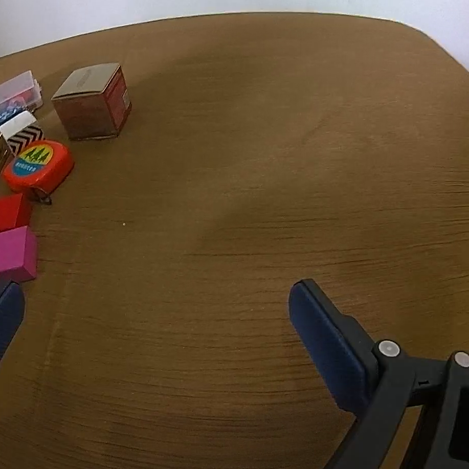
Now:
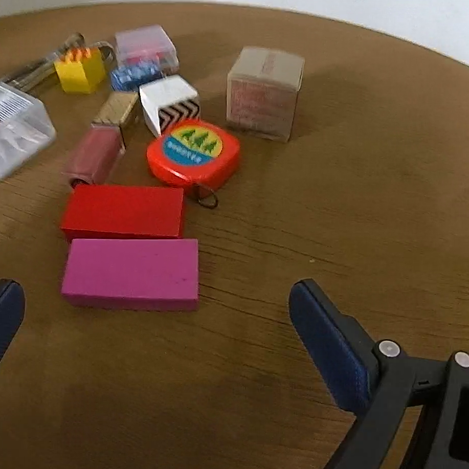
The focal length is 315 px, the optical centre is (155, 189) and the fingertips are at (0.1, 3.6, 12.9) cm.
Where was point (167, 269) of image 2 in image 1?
[7, 251]
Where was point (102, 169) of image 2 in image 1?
out of view
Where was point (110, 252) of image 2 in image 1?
out of view
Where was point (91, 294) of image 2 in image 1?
out of view
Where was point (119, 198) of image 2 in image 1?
out of view
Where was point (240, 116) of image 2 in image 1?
[72, 127]
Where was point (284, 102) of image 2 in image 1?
[97, 105]
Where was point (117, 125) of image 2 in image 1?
out of view
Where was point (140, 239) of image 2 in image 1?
out of view
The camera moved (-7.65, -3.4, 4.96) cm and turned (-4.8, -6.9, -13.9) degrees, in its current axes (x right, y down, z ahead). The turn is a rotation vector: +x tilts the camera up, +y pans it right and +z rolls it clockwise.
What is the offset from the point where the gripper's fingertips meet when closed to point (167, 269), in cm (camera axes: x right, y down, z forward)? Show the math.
Same point in image 1: (7, 251)
Lens distortion: too large to triangulate
Depth ≈ 13.4 cm
Right of the camera = (x − centre x) × depth / focal length = (167 − 155) × 13.4 / 315 = 0.5 cm
Down from the camera = (y − centre y) × depth / focal length = (269 − 189) × 13.4 / 315 = 3.4 cm
From the fingertips = (right, down, depth) − fingertips = (0.5, 3.4, 13.4) − (0.1, 3.6, 12.9) = (0.4, -0.2, 0.5) cm
Between the fingers? maybe
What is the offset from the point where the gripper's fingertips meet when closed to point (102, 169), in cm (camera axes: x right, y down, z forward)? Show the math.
Same point in image 1: out of view, so can't triangulate
Depth ≈ 18.4 cm
Right of the camera = (x − centre x) × depth / focal length = (102 − 155) × 18.4 / 315 = -3.1 cm
Down from the camera = (y − centre y) × depth / focal length = (169 − 189) × 18.4 / 315 = -1.2 cm
From the fingertips = (right, down, depth) − fingertips = (-3.1, -1.2, 18.4) − (0.1, 3.6, 12.9) = (-3.2, -4.8, 5.5) cm
Between the fingers? no
